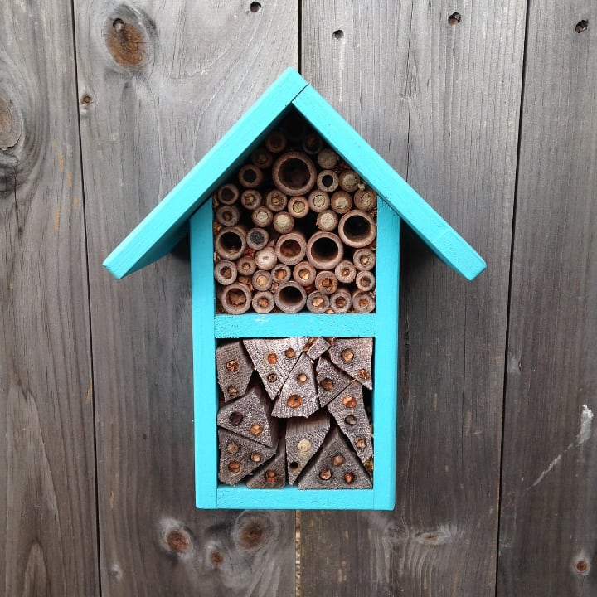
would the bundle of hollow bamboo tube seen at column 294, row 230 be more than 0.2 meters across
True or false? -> false
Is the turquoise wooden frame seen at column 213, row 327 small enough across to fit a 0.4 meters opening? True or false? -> true
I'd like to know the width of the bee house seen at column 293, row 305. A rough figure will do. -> Around 0.23 meters across.
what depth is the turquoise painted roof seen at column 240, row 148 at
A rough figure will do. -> It's about 0.45 meters away.
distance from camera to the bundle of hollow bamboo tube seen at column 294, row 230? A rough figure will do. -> Approximately 0.50 meters.
